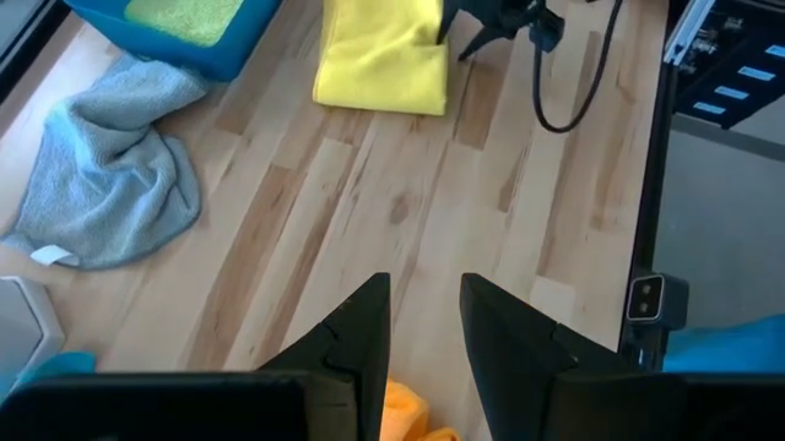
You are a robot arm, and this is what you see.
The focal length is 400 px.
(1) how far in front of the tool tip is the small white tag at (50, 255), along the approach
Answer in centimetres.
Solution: 25.1
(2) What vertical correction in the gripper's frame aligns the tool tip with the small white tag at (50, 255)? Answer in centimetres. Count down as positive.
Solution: 10.4
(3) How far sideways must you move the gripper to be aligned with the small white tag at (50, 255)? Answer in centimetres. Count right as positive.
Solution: -34.7
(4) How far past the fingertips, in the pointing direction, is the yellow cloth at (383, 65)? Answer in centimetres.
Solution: 38.4
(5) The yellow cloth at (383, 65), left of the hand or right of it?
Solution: left
